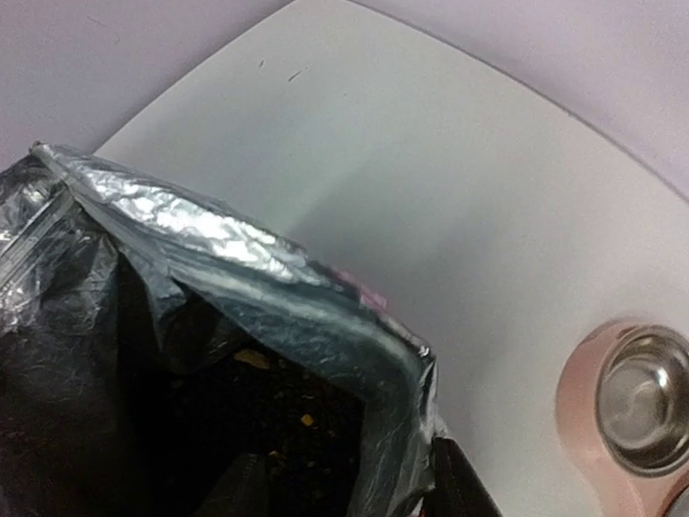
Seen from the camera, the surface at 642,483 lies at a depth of 24.6 cm.
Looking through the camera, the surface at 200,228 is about 10.5 cm away.
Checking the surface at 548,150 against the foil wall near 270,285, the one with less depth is the foil wall near 270,285.
